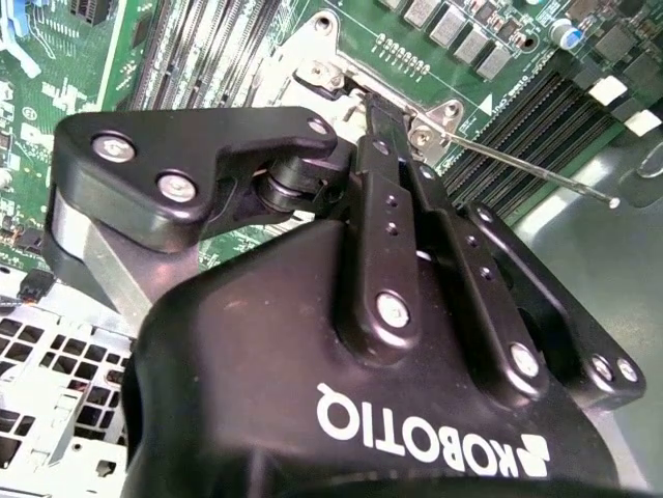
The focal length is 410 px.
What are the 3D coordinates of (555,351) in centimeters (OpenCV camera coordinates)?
(5.8, 2.7, 10.4)

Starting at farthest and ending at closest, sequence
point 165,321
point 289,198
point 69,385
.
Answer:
point 69,385 > point 289,198 > point 165,321

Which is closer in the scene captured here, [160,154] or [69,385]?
[160,154]

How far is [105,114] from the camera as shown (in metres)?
0.09

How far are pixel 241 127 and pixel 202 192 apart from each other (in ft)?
0.10

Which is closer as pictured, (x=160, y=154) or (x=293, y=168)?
(x=160, y=154)

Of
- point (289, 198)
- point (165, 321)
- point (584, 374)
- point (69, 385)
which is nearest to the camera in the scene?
point (165, 321)

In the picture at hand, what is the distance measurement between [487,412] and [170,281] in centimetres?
6.5

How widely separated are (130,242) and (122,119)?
26mm

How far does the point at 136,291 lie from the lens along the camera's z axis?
7.8 centimetres

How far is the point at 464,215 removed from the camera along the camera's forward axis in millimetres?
126

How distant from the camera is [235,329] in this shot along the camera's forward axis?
0.07m

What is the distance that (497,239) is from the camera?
0.401 ft

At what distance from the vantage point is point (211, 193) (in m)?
0.08

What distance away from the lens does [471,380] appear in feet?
0.26

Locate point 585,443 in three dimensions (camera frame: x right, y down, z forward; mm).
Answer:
(51, 40, 82)

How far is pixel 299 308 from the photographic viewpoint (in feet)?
0.24

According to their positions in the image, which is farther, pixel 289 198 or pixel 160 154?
pixel 289 198

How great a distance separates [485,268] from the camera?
0.323ft

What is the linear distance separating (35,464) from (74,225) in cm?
23.4

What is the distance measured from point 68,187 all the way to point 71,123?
0.041 ft

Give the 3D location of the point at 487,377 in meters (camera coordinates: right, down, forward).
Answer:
(0.030, 0.025, 0.078)

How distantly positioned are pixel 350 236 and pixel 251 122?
0.04 m
